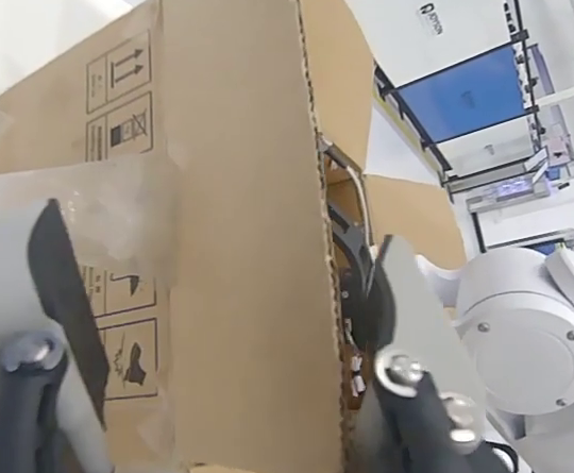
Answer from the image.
So how far away from us is the spot at (438, 43) in this picture in metres?
Approx. 3.60 m.
The spot at (392, 30) further away than the spot at (506, 150)? Answer yes or no.
No.
What is the distance between the camera and the spot at (338, 34) in metres?
Approx. 0.46 m.
Depth of the spot at (564, 16) from the viewer in metres?
Approx. 6.01 m.
